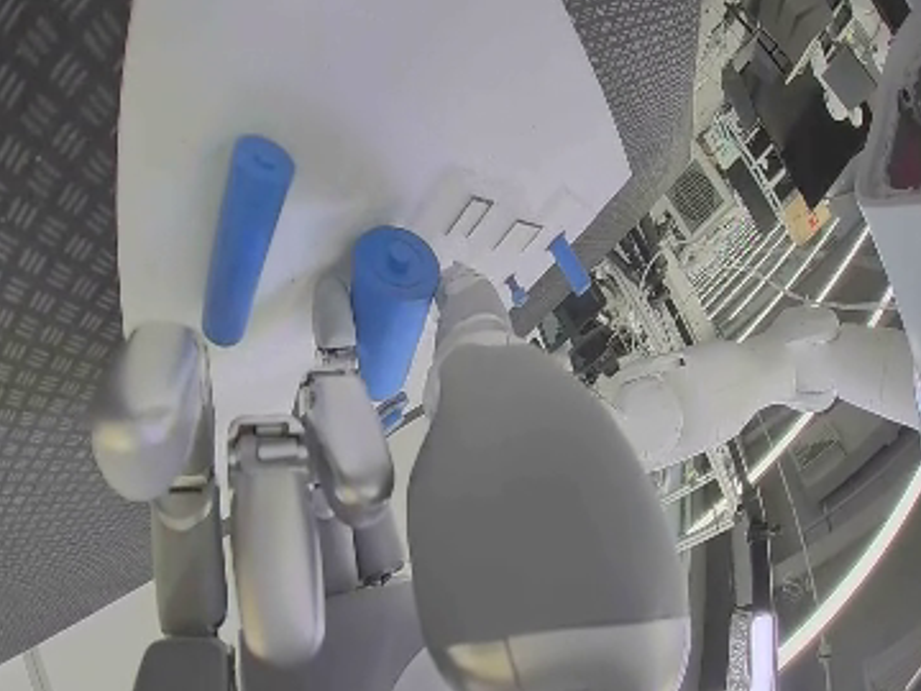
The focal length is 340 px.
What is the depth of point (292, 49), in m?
0.057
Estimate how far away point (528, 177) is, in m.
0.165
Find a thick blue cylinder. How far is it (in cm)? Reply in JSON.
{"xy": [262, 172], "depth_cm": 6.3}
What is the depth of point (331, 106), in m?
0.074
